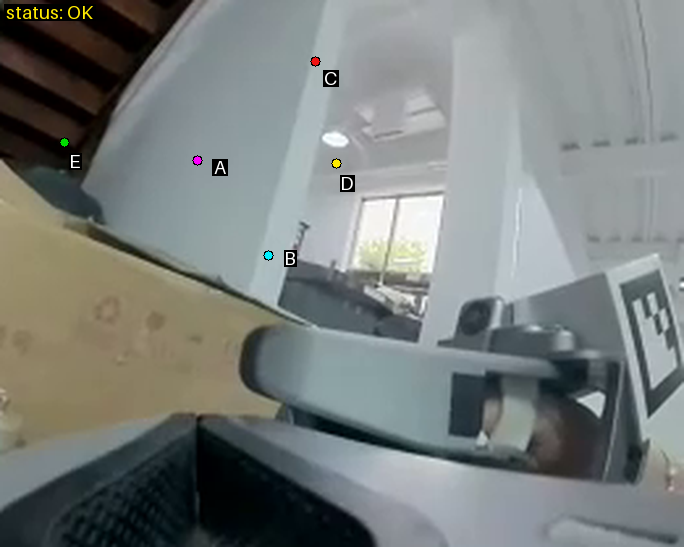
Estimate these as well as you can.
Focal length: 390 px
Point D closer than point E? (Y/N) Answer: N
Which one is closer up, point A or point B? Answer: point B
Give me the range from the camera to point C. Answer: Roughly 39.2 inches.
